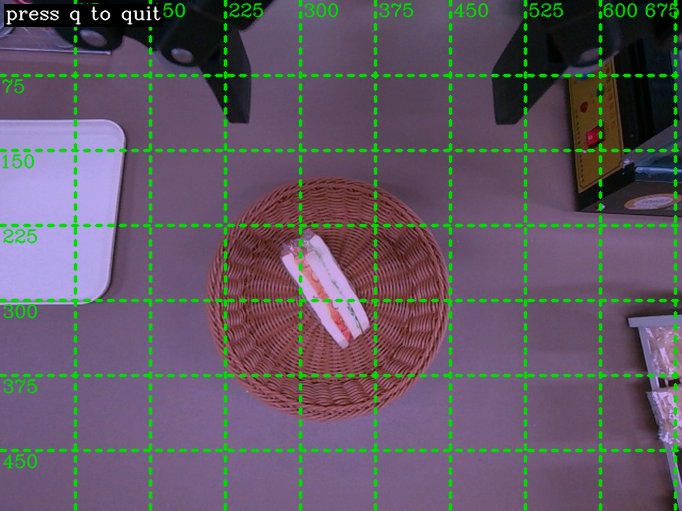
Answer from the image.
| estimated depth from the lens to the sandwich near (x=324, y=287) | 17.9 in |
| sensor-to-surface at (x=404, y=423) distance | 20.4 in |
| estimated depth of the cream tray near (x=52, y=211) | 22.4 in |
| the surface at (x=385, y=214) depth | 21.3 in |
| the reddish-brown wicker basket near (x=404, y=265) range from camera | 21.6 in |
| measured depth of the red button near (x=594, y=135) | 21.4 in |
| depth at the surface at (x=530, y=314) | 21.7 in |
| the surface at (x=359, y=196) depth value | 21.2 in |
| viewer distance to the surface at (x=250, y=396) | 20.6 in |
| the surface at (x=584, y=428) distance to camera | 20.5 in |
